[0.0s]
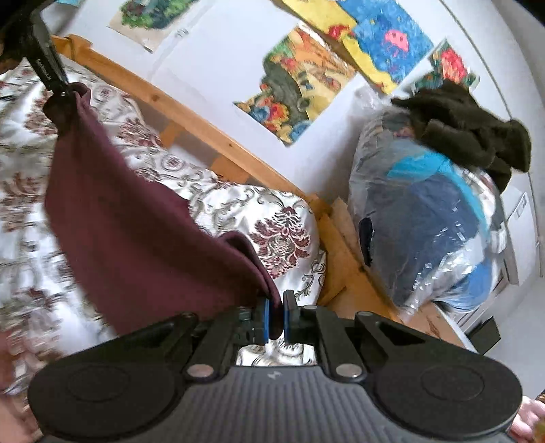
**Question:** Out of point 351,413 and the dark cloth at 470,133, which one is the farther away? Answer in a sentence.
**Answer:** Comparing the dark cloth at 470,133 and point 351,413, the more distant object is the dark cloth at 470,133.

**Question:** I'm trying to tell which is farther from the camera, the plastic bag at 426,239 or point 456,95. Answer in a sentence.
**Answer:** Of the plastic bag at 426,239 and point 456,95, the camera is farther from point 456,95.

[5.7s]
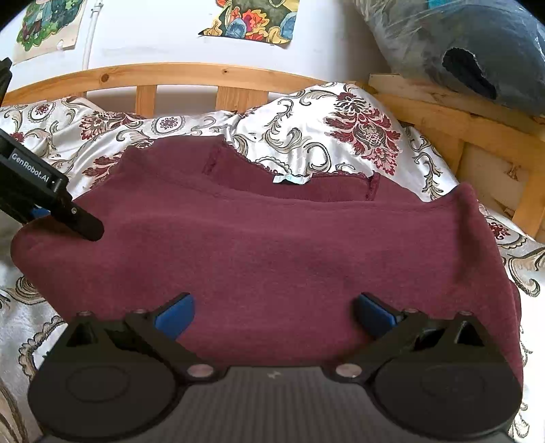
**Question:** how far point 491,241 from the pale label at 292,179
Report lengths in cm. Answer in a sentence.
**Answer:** A string stretched from point 491,241 to the pale label at 292,179 would measure 23.4 centimeters.

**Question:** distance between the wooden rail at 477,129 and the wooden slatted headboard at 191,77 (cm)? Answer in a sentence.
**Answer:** The wooden rail at 477,129 and the wooden slatted headboard at 191,77 sit about 56.2 centimeters from each other.

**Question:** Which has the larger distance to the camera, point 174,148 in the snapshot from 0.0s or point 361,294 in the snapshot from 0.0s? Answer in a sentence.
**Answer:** Of point 174,148 in the snapshot from 0.0s and point 361,294 in the snapshot from 0.0s, the more distant from the viewpoint is point 174,148 in the snapshot from 0.0s.

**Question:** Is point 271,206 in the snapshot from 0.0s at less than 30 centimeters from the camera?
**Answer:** no

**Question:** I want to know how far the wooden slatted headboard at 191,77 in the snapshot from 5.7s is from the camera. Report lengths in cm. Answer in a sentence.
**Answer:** The depth at the wooden slatted headboard at 191,77 in the snapshot from 5.7s is 44.7 centimeters.

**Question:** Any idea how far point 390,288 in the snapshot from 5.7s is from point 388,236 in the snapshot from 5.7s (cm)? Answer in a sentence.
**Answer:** The distance separating point 390,288 in the snapshot from 5.7s and point 388,236 in the snapshot from 5.7s is roughly 4.8 centimeters.

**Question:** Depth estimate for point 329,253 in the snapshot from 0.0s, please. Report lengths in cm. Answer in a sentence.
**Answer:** Relative to the camera, point 329,253 in the snapshot from 0.0s sits at a depth of 65.6 centimeters.

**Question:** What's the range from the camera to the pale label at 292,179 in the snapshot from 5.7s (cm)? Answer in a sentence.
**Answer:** The estimated depth of the pale label at 292,179 in the snapshot from 5.7s from the camera is 30.9 centimeters.

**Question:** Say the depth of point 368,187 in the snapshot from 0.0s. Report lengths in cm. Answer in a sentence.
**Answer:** The z-distance from the camera to point 368,187 in the snapshot from 0.0s is 54.0 centimeters.

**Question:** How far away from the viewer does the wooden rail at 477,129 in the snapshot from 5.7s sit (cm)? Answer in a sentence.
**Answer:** The distance between the camera and the wooden rail at 477,129 in the snapshot from 5.7s comes out to 28.6 centimeters.

